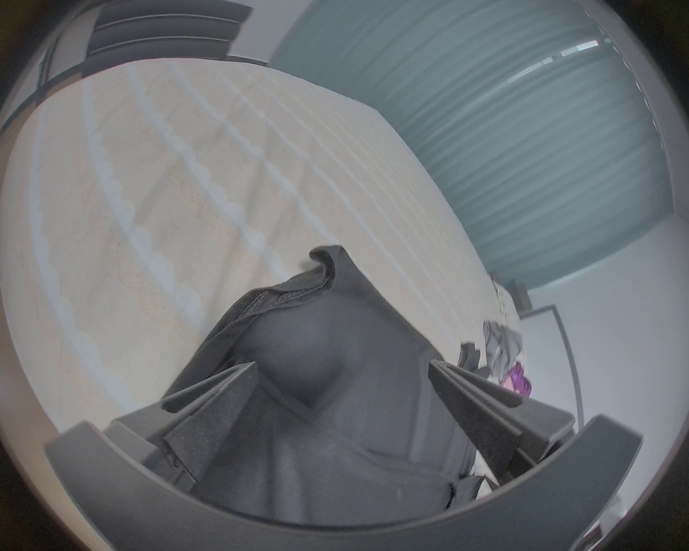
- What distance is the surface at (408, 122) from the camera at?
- about 107.9 cm
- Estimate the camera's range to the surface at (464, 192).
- about 121.5 cm
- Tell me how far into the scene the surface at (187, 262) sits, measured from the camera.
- about 11.2 cm
